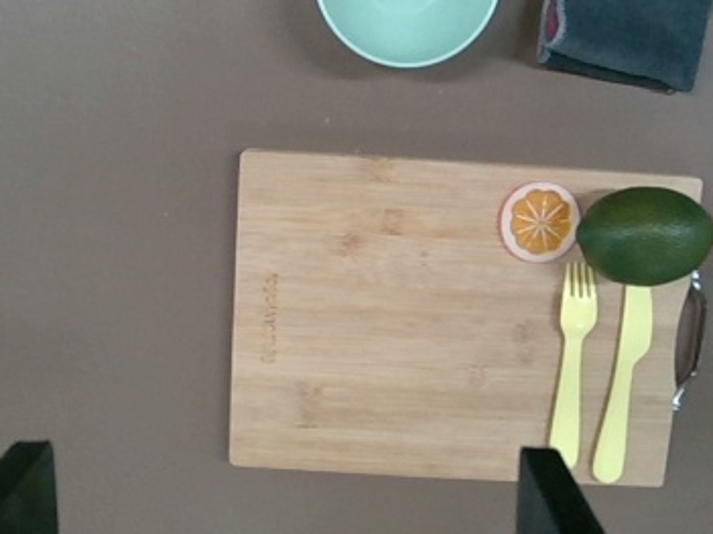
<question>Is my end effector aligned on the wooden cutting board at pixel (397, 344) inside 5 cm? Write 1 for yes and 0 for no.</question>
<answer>0</answer>
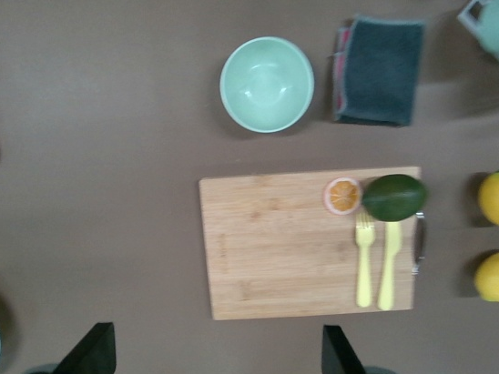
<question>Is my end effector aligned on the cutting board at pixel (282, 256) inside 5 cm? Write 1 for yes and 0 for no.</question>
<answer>0</answer>
